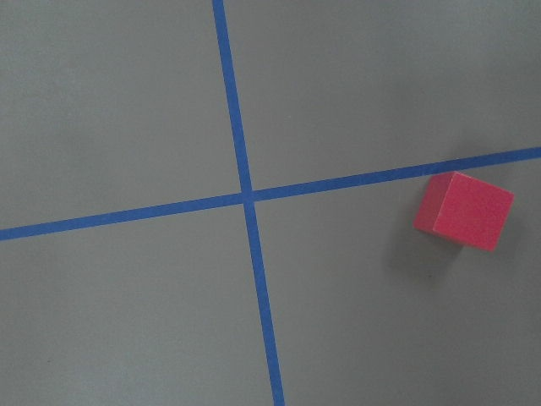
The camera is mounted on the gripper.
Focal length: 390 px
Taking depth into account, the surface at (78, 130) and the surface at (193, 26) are 14.3 centimetres apart.
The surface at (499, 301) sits 35.3 centimetres from the camera.
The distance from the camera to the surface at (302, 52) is 35.4 centimetres.
